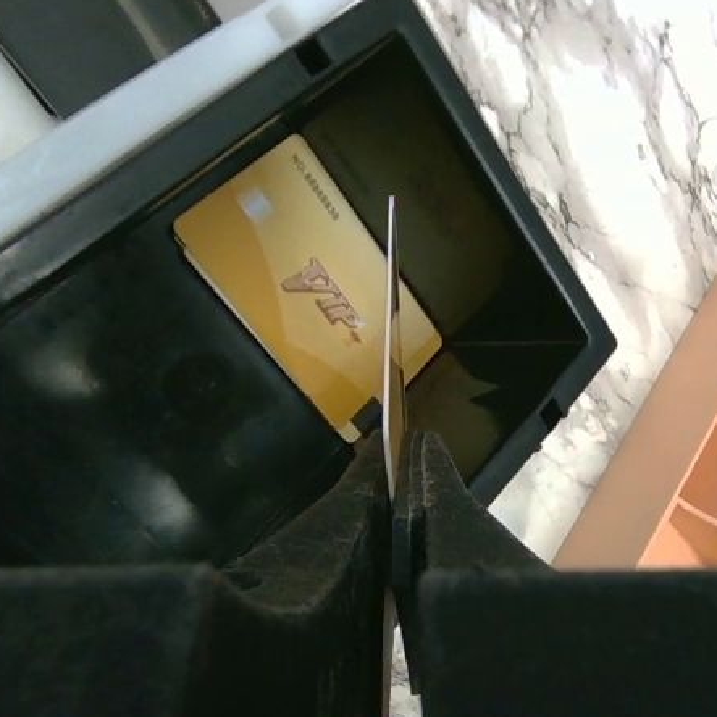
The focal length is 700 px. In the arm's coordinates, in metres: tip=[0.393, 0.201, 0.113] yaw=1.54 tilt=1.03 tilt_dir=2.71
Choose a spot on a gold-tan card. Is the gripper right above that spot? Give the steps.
Gold-tan card: pixel (281, 247)
Going straight down, the gripper lands at: (252, 422)
Gap right in the picture ≈ 0.007 m
Gap up in the picture ≈ 0.056 m
Picture right, in the arm's axes = (cos(yaw), sin(yaw)) = (cos(1.54), sin(1.54)) = (0.031, 1.000)
Picture up, in the arm's axes = (-sin(yaw), cos(yaw)) = (-1.000, 0.031)
Move = gap right × picture right + gap up × picture up = 0.007 × (0.031, 1.000) + 0.056 × (-1.000, 0.031) = (-0.056, 0.009) m
New position = tip + move = (0.393, 0.201) + (-0.056, 0.009) = (0.337, 0.210) m
Distance to move = √((-0.056)² + 0.009²) = 0.057 m
Lined up (within 0.02 m)? 0.057 ≥ 0.02, so no
